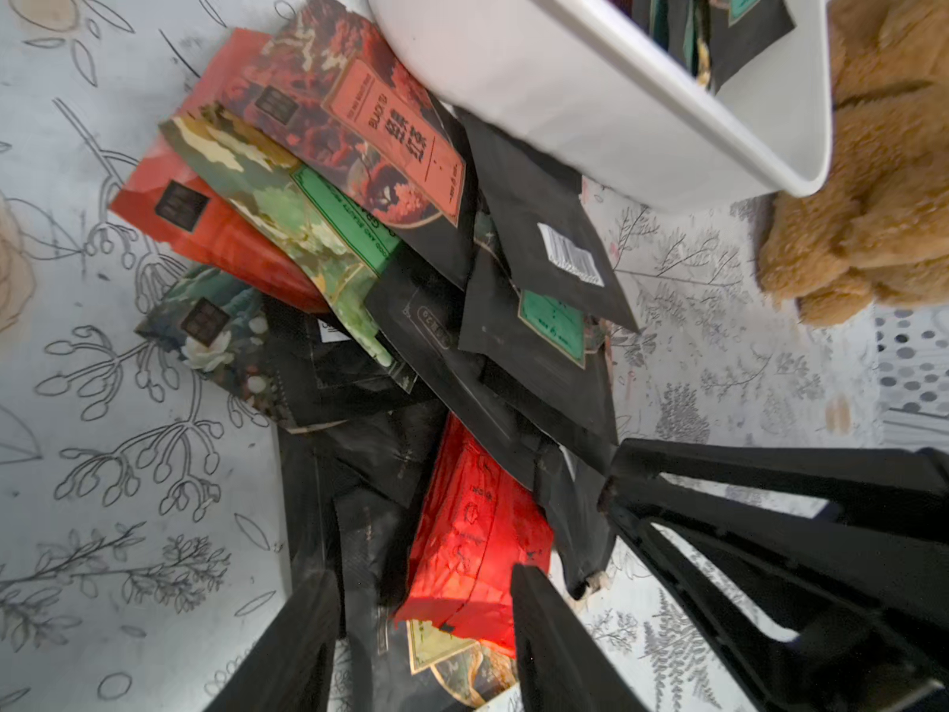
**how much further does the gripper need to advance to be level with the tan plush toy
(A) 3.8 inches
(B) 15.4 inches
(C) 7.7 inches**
C

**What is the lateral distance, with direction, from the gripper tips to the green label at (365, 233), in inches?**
left 0.6 inches

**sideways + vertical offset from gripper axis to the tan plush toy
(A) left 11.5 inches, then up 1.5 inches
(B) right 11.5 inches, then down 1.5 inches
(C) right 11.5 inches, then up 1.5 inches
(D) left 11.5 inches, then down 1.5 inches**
C

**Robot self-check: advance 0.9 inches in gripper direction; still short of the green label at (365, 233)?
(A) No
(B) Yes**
B

